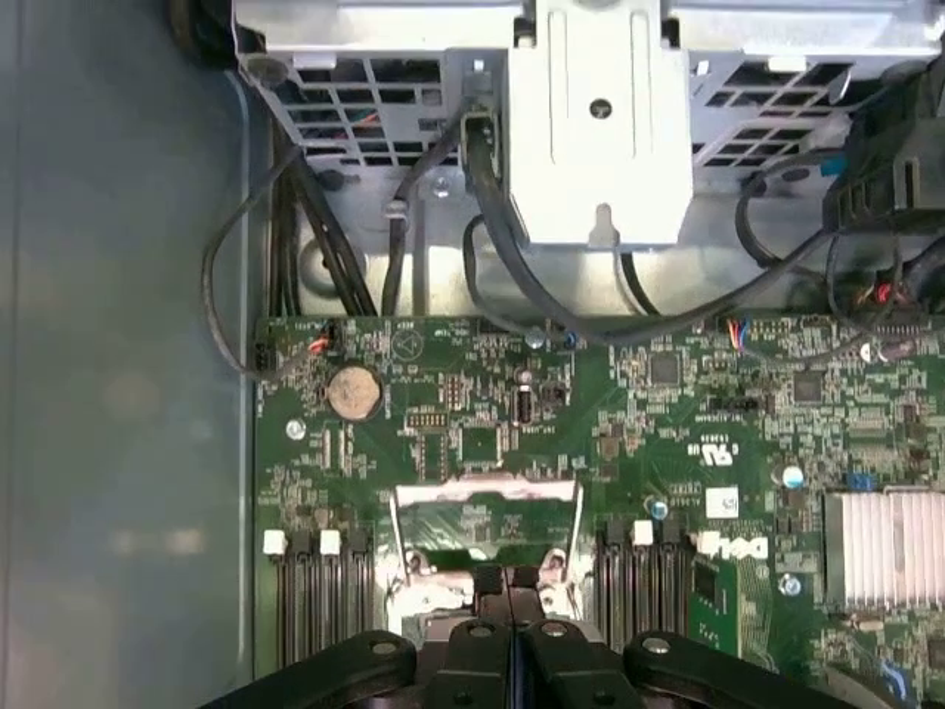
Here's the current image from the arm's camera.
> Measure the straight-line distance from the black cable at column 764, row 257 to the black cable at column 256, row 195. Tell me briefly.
19 cm
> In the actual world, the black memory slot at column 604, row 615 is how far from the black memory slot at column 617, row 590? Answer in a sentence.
I get 1 cm.
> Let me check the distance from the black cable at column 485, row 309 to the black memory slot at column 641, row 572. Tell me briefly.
12 cm
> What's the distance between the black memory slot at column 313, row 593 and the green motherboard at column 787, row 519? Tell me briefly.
Close to 19 cm.
